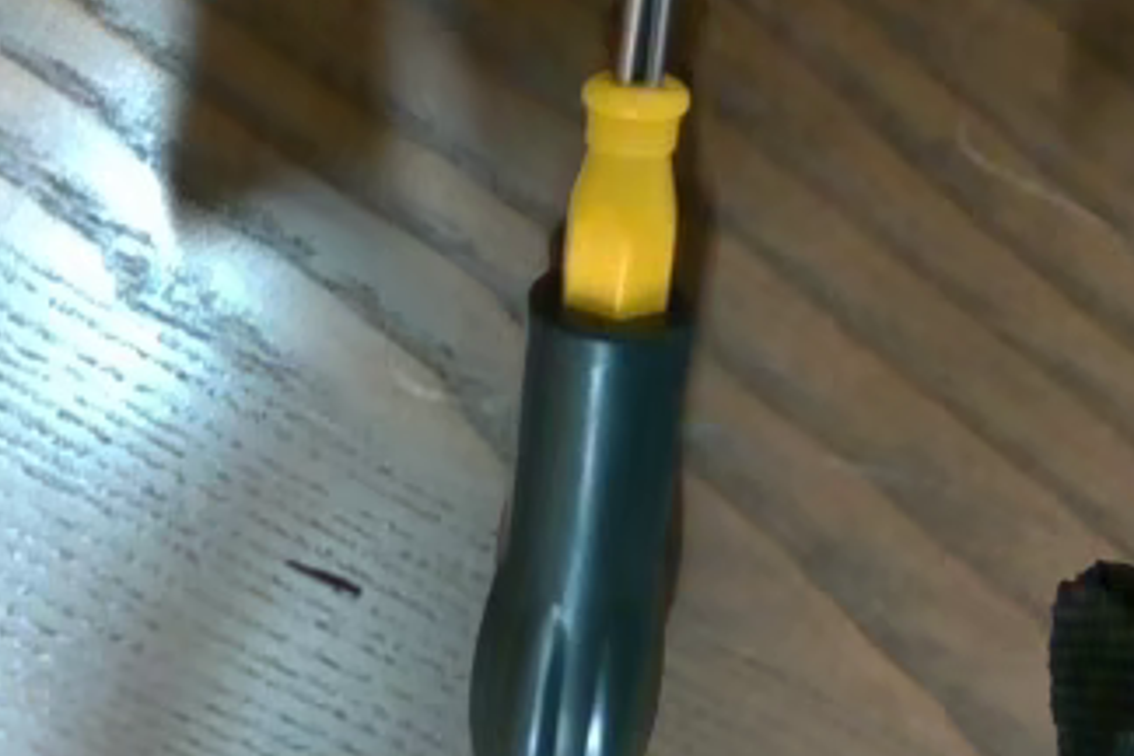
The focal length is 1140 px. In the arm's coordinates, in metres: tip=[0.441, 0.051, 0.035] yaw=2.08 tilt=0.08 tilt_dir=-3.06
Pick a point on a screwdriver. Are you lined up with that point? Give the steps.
Screwdriver: pixel (593, 516)
Spot straight below the gripper: (486, 360)
Error right in the picture ≈ 0.012 m
Error up in the picture ≈ -0.012 m
Picture right, in the arm's axes = (cos(yaw), sin(yaw)) = (cos(2.08), sin(2.08)) = (-0.487, 0.873)
Picture up, in the arm's axes = (-sin(yaw), cos(yaw)) = (-0.873, -0.487)
Move = error right × picture right + error up × picture up = 0.012 × (-0.487, 0.873) + (-0.012) × (-0.873, -0.487) = (0.005, 0.016) m
Target = tip + move = (0.441, 0.051) + (0.005, 0.016) = (0.446, 0.067) m
Distance to move = √(0.005² + 0.016²) = 0.017 m
Lined up (within 0.02 m)? 0.017 < 0.02, so yes
